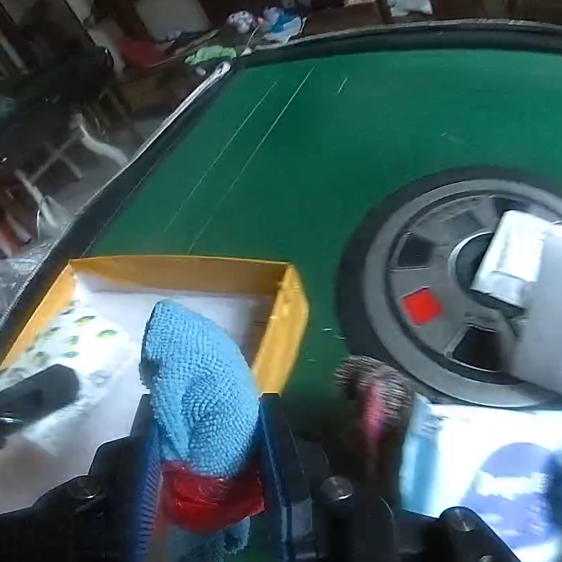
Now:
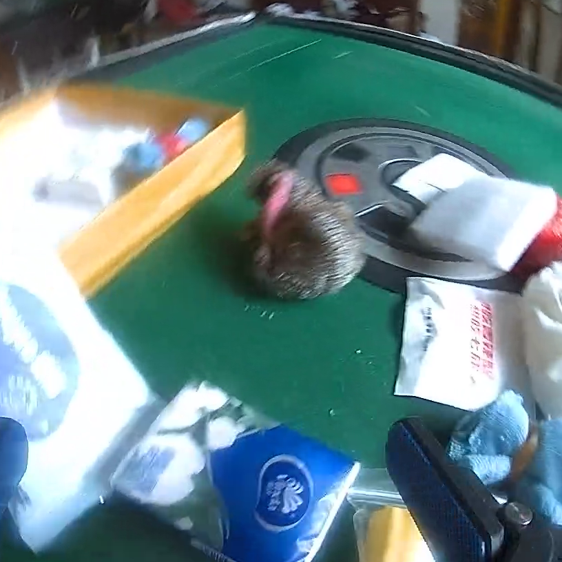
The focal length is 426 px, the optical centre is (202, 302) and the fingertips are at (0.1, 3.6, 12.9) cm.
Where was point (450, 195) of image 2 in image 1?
[541, 295]
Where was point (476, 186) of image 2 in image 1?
[560, 267]
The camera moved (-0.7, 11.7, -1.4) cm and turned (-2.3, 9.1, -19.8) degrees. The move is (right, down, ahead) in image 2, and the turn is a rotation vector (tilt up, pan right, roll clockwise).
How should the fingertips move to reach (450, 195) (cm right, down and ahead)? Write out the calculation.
Match in image 1: (541, 295)
Lens distortion: too large to triangulate
Depth ~ 22.9 cm
Right of the camera ~ 15.6 cm
Down from the camera ~ -6.8 cm
Offset = (right, down, depth) - fingertips = (15.6, -6.8, 22.9) - (0.1, 3.6, 12.9) = (15.5, -10.4, 10.0) cm
Between the fingers? no
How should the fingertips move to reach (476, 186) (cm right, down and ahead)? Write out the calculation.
Match in image 1: (560, 267)
Lens distortion: too large to triangulate
Depth ~ 22.1 cm
Right of the camera ~ 17.3 cm
Down from the camera ~ -7.3 cm
Offset = (right, down, depth) - fingertips = (17.3, -7.3, 22.1) - (0.1, 3.6, 12.9) = (17.2, -10.9, 9.2) cm
Between the fingers? no
